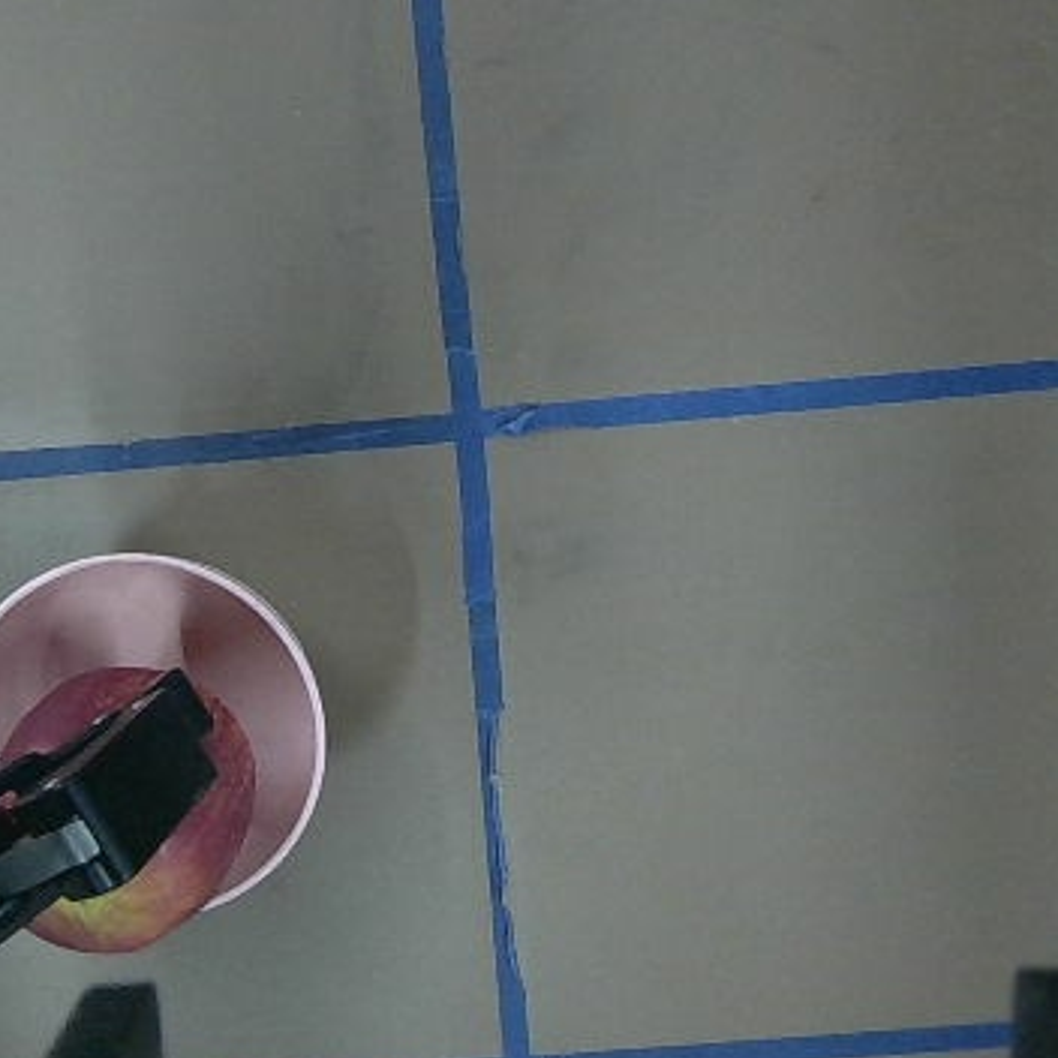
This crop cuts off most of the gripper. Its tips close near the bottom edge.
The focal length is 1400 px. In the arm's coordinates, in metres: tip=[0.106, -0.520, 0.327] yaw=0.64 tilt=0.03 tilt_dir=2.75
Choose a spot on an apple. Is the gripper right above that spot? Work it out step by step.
Apple: at (163, 894)
Going straight down, the gripper lands at: (533, 600)
Gap right in the picture ≈ -0.110 m
Gap up in the picture ≈ -0.072 m
Picture right, in the arm's axes = (cos(yaw), sin(yaw)) = (cos(0.64), sin(0.64)) = (0.802, 0.597)
Picture up, in the arm's axes = (-sin(yaw), cos(yaw)) = (-0.597, 0.802)
Move = gap right × picture right + gap up × picture up = -0.110 × (0.802, 0.597) + (-0.072) × (-0.597, 0.802) = (-0.045, -0.123) m
Target = tip + move = (0.106, -0.520) + (-0.045, -0.123) = (0.061, -0.643) m
Length of the move = √((-0.045)² + (-0.123)²) = 0.131 m
Lined up (within 0.02 m)? 0.131 ≥ 0.02, so no
